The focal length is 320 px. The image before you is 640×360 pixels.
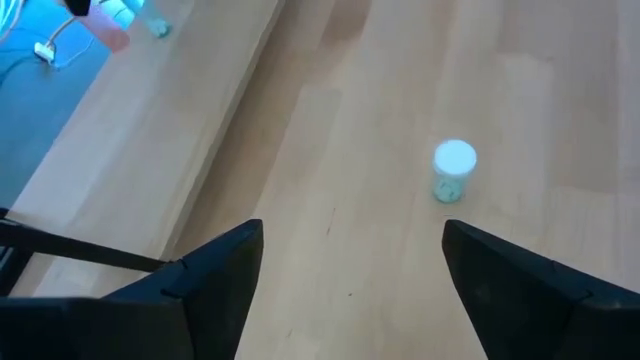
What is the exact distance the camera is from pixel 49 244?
7.03 inches

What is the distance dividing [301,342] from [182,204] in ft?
0.49

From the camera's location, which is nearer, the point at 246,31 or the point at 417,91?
the point at 417,91

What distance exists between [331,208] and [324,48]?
0.19 meters

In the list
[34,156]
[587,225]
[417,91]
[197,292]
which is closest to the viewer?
[197,292]

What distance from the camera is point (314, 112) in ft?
1.10

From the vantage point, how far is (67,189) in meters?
0.31

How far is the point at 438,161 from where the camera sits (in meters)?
0.22

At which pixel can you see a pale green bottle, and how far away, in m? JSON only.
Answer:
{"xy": [455, 170], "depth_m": 0.213}

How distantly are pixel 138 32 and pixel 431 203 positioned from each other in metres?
0.39

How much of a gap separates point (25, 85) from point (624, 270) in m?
2.82

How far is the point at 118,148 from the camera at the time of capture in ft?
1.05

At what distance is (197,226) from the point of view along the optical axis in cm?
31.5

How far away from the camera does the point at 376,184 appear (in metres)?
0.29

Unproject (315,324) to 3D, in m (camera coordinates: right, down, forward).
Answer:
(-0.006, 0.111, 0.254)

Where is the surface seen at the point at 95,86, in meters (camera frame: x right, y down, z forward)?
(-0.261, -0.111, 0.367)

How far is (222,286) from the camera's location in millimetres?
76

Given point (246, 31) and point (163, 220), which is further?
point (246, 31)
